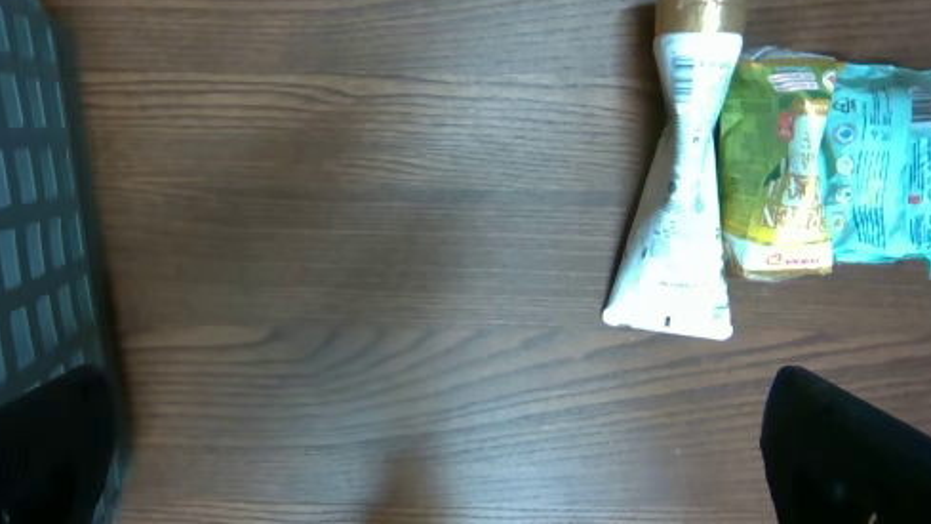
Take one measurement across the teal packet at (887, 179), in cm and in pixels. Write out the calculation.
Real size ≈ 12.0 cm
Endpoints: (887, 65), (887, 261)
Size in pixels = 261 − 65 = 196 px
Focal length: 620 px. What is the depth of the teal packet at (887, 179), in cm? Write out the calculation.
Depth = focal length × real size ÷ size in pixels = 620 × 12.0 ÷ 196 = 38.0 cm
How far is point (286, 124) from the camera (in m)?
0.40
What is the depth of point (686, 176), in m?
0.35
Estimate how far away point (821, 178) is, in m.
0.38
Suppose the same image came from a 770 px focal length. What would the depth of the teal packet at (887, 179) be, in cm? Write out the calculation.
Depth = focal length × real size ÷ size in pixels = 770 × 12.0 ÷ 196 = 47.1 cm
